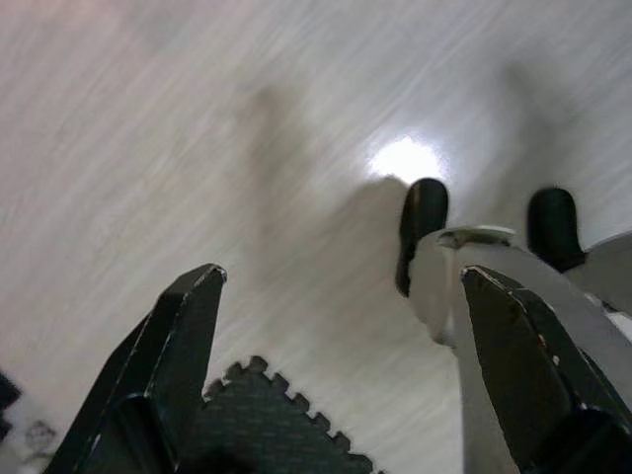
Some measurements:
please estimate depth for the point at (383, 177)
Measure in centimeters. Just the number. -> 61.9
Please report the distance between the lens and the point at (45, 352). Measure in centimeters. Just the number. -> 73.2
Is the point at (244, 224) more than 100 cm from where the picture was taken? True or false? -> False.
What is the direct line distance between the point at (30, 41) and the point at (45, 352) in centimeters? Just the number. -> 53.7
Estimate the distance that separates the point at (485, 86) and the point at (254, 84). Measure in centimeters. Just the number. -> 34.5
